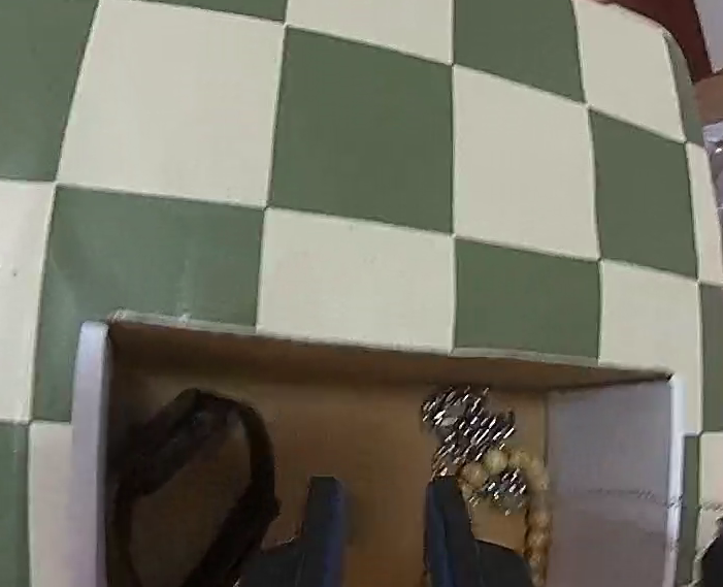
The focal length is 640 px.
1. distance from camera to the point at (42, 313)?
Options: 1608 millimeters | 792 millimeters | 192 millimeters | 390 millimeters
192 millimeters
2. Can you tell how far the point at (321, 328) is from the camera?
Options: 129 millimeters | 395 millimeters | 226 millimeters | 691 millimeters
226 millimeters
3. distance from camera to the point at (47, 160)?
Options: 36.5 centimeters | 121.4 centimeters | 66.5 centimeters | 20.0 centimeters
20.0 centimeters
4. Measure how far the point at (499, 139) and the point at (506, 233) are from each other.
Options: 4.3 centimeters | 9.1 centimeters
4.3 centimeters
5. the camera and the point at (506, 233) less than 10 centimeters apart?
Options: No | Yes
No
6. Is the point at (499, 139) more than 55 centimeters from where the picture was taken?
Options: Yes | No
No
